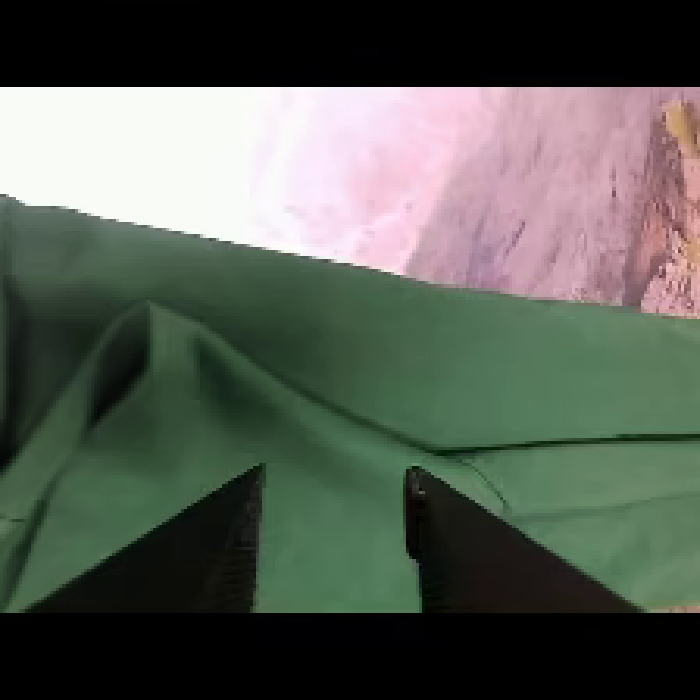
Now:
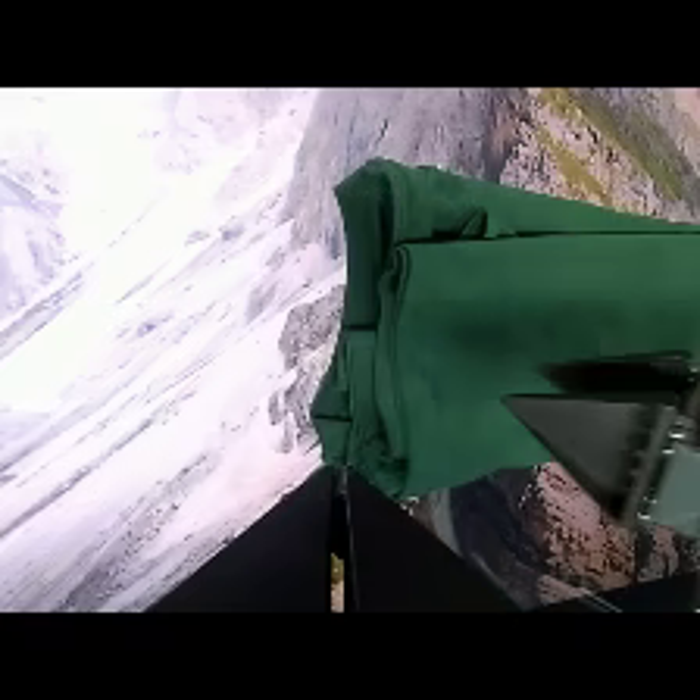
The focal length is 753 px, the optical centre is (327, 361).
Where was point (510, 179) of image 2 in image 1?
[653, 306]
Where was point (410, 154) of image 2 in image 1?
[544, 268]
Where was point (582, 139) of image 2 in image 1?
out of view
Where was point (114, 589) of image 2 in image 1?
out of view
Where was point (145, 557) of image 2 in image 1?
out of view
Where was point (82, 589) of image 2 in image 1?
out of view
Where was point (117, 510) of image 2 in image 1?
out of view
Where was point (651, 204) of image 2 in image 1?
out of view
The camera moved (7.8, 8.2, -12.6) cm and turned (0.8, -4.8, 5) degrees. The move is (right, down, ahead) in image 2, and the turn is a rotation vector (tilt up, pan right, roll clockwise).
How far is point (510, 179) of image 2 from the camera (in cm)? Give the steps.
Match in image 1: (653, 306)
Lens distortion: small
With the camera's turn undone = (653, 306) rotated by (-0.8, 4.8, -5) degrees = (724, 282)
Parallax in x = 724 - 510 = 214 px
Pixels from centre = 724 - 327 = 397 px
Depth = (focal length * move right - pixels from centre * move ahead) / parallax = (753 * 7.8 - 397 * (-12.6)) / 214 = (5873.4 - (-5002.2)) / 214 = 10875.6 / 214 = 50.8 cm
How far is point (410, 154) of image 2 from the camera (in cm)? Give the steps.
Match in image 1: (544, 268)
Lens distortion: small
With the camera's turn undone = (544, 268) rotated by (-0.8, 4.8, -5) degrees = (605, 254)
Parallax in x = 605 - 410 = 195 px
Pixels from centre = 605 - 327 = 278 px
Depth = (focal length * move right - pixels from centre * move ahead) / parallax = (753 * 7.8 - 278 * (-12.6)) / 195 = (5873.4 - (-3502.8)) / 195 = 9376.2 / 195 = 48.1 cm
